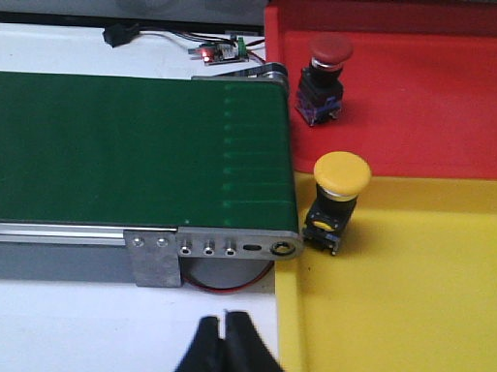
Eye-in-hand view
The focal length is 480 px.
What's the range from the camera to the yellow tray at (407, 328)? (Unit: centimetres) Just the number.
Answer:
33.4
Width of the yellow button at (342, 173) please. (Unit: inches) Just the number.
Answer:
1.4
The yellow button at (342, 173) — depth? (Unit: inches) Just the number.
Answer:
12.5
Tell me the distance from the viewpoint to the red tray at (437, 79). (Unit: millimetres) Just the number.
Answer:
493
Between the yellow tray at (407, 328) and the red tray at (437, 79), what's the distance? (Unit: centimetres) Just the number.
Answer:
28.7
